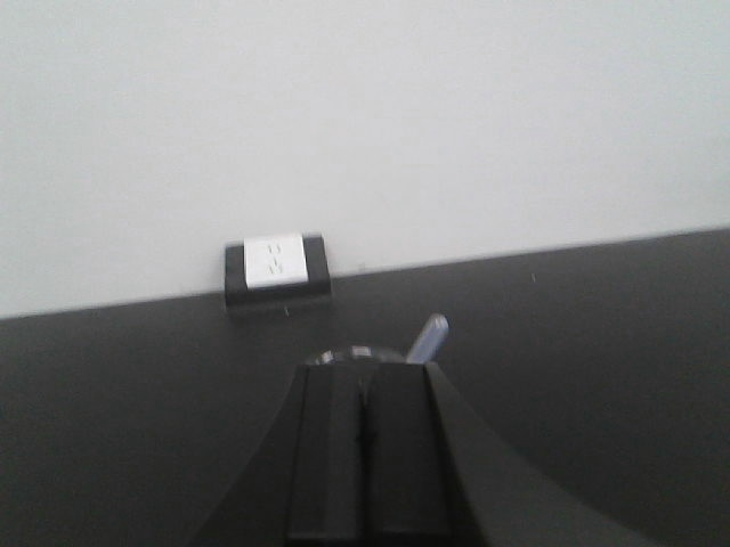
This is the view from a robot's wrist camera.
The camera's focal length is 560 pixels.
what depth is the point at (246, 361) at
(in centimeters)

Roughly 61.7cm

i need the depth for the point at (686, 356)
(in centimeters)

Roughly 55.0cm

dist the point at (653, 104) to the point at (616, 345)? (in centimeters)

Roughly 50.0cm

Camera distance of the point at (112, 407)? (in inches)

Roughly 21.6in

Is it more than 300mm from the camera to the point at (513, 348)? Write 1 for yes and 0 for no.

1

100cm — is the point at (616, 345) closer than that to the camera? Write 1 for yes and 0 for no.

1

